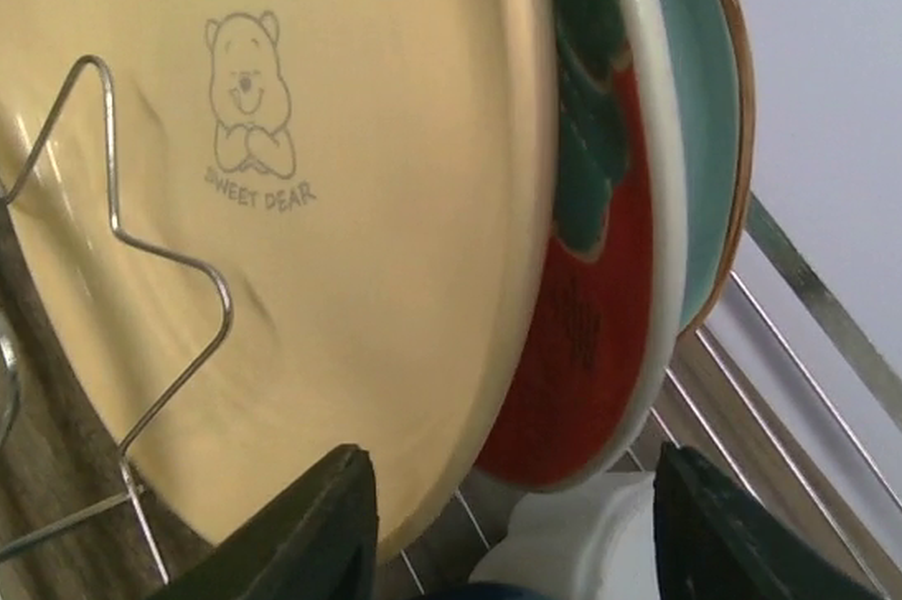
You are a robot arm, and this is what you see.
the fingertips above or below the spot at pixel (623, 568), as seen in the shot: above
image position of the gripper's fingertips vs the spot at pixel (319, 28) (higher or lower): lower
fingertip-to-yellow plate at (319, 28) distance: 92 millimetres
